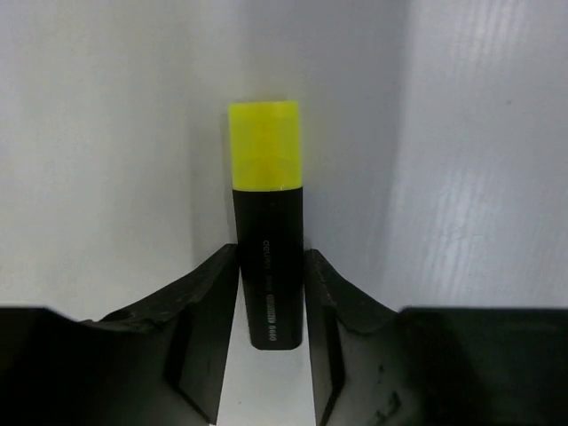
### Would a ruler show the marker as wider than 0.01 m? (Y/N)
Y

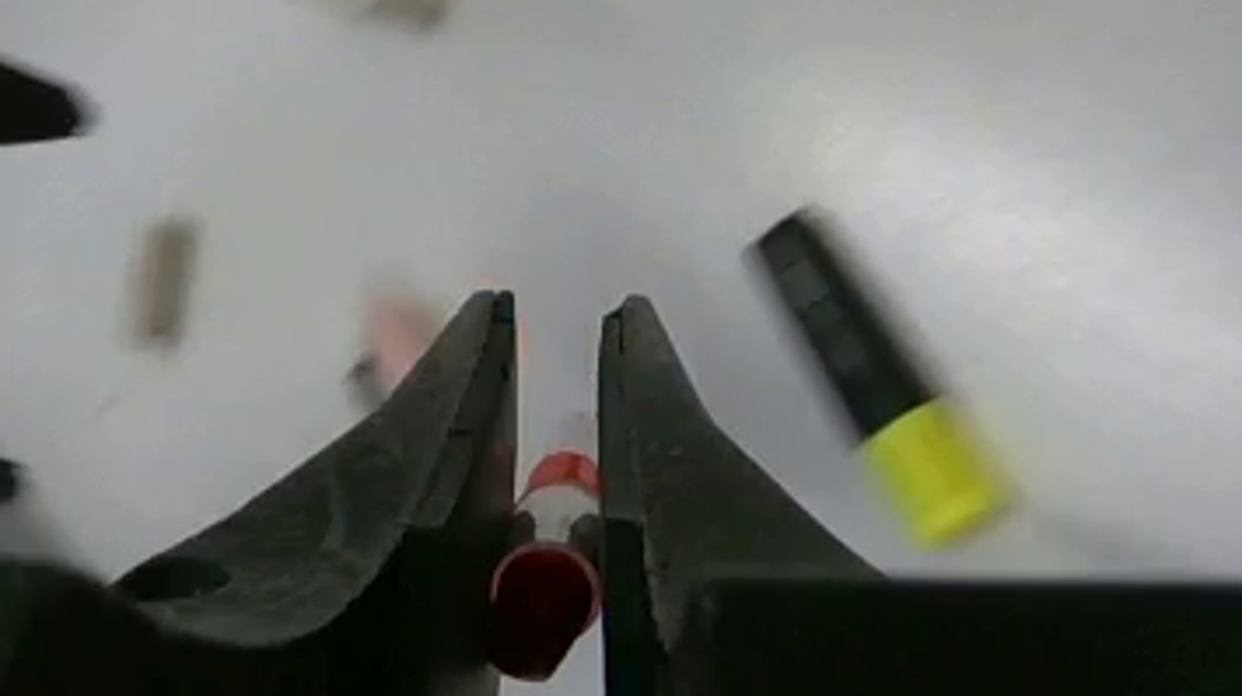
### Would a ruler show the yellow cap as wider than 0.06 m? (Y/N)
N

